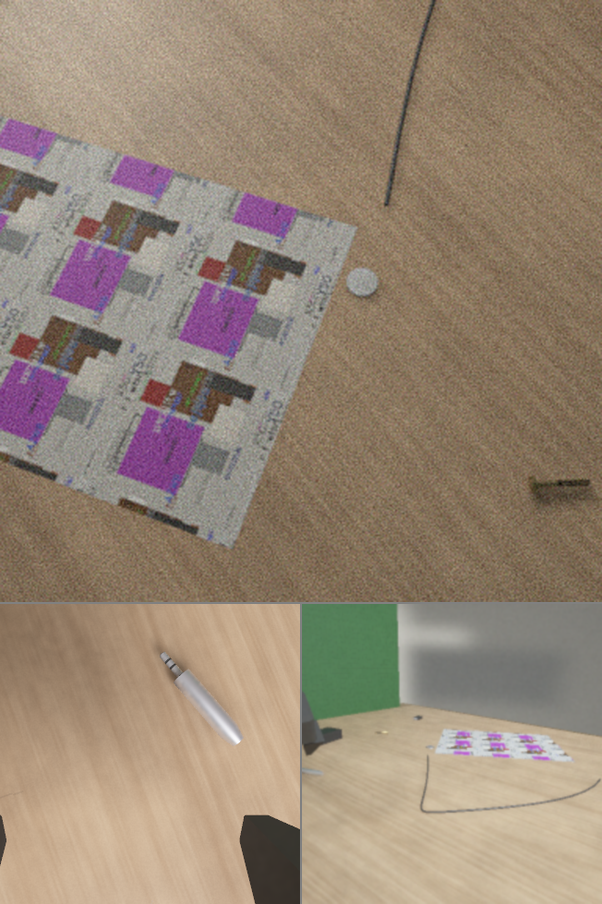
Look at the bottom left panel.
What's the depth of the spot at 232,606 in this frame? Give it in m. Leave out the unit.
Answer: 0.187
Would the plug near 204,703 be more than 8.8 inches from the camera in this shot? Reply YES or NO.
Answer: NO
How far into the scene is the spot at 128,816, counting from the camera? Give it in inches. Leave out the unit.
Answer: 6.4
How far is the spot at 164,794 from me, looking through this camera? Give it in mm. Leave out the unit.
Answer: 167
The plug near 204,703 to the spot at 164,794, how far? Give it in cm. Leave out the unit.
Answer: 4.6
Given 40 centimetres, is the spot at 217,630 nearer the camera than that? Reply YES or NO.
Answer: YES
